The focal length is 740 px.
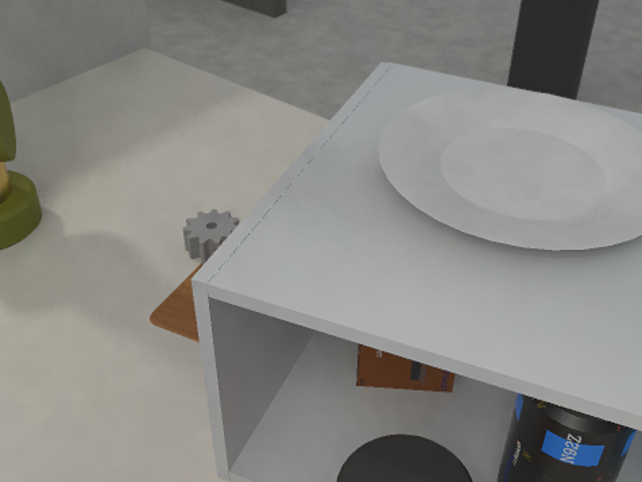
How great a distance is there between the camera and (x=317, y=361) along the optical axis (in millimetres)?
565

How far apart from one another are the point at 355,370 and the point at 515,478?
15.6 cm

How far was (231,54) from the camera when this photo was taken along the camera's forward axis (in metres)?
2.447

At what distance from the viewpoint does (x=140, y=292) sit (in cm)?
63.8

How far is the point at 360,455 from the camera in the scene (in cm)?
37.3

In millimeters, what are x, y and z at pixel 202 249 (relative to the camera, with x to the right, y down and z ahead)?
(-102, 7, 655)

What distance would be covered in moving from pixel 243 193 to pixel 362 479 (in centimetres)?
43.2

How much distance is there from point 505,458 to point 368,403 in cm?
11.5

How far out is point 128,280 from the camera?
25.60 inches

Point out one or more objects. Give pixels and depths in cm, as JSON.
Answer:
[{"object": "plate", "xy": [528, 169], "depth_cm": 46.8}, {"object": "gear", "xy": [208, 232], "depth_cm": 66.2}]

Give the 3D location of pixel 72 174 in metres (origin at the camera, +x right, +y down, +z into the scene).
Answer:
(-0.254, -0.068, 0.776)

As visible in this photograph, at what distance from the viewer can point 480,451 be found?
50.0cm

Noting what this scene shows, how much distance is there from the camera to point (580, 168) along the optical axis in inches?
18.48

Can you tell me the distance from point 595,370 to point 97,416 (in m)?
0.352

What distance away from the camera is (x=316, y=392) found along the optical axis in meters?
0.542
